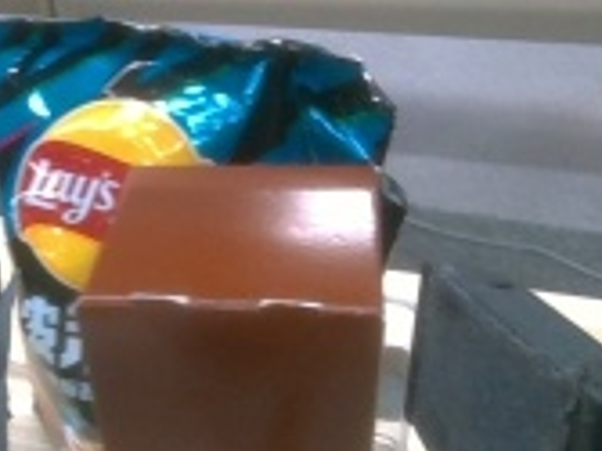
- How much farther than the point at (528, 384) is the point at (416, 178) from the camera?
- Roughly 162 cm farther from the camera.
- Is the separation between the point at (589, 185) and the camera under 70 cm?
- nope
- Which one is closer to the lens, the point at (445, 196) or the point at (70, 405), in this image?
- Pretty sure it's the point at (70, 405).
- From the camera's point of view, which is nearer: the point at (506, 153) or the point at (48, 142)?
- That's the point at (48, 142).
- For the log: distance between the point at (416, 178) and the point at (506, 153)?
- Roughly 21 cm in a straight line.
